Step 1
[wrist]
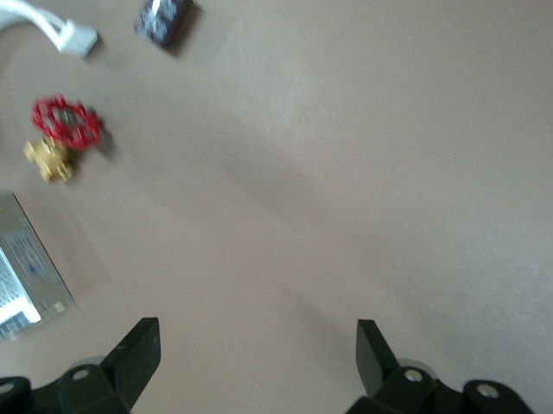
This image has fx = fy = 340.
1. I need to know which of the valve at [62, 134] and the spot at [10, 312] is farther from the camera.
The spot at [10, 312]
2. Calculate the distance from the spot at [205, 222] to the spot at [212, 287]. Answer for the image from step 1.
About 6.0 cm
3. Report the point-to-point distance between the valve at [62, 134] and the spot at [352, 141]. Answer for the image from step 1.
About 23.3 cm
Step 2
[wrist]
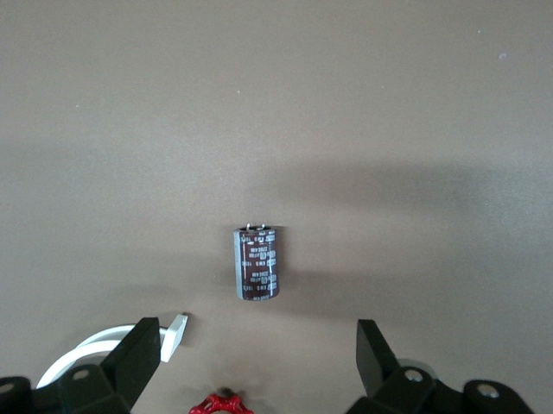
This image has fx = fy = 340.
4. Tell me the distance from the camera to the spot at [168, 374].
About 26.1 cm
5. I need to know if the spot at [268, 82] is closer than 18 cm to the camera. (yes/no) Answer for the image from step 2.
No
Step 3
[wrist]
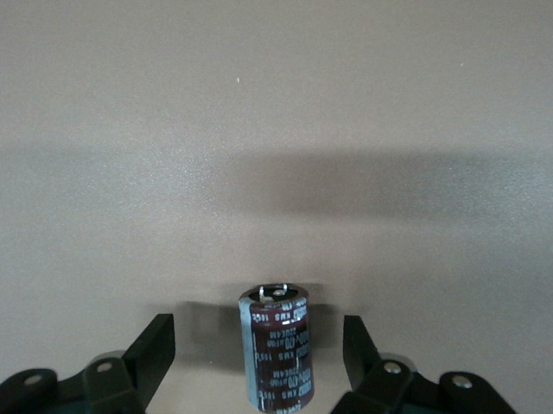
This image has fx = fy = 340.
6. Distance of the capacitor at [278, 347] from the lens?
About 13.2 cm
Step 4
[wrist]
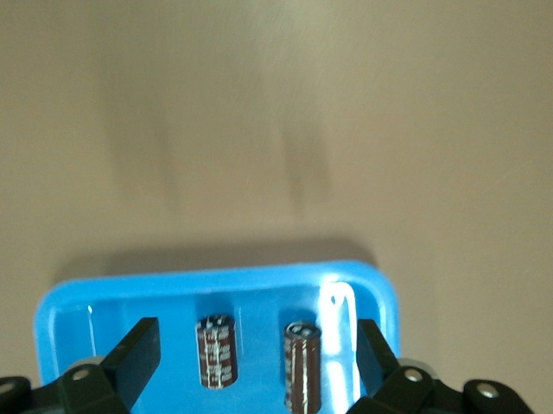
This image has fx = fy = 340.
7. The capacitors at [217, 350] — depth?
About 23.8 cm
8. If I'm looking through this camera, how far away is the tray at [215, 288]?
About 23.3 cm
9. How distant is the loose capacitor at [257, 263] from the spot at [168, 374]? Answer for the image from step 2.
About 12.7 cm
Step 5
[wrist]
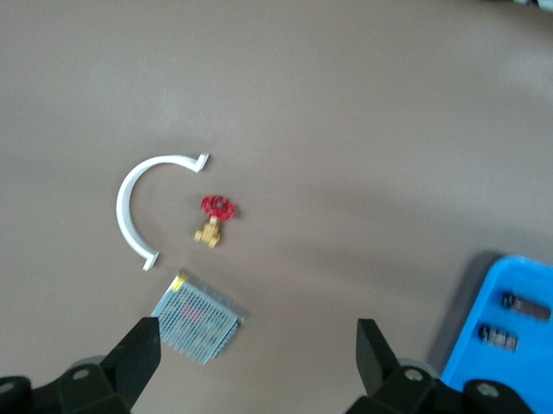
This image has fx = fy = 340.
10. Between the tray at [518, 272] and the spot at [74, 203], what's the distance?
About 70.0 cm
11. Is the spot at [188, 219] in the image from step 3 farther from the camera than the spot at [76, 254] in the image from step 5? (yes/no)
No
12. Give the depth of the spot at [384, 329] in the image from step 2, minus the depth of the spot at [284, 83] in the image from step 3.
9.1 cm
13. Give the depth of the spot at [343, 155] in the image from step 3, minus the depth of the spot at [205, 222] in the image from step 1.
-14.4 cm
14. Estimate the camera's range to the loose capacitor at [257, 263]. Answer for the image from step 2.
About 21.7 cm
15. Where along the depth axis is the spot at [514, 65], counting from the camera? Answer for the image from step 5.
About 47.1 cm
